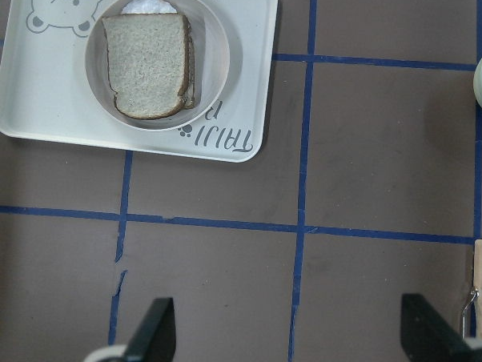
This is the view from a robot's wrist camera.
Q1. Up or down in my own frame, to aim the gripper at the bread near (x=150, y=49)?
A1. It's up in the gripper's frame.

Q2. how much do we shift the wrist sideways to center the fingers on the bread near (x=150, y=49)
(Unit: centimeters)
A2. 15.3 cm to the left or so.

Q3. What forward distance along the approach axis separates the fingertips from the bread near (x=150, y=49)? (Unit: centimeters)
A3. 34.5 cm in the pointing direction.

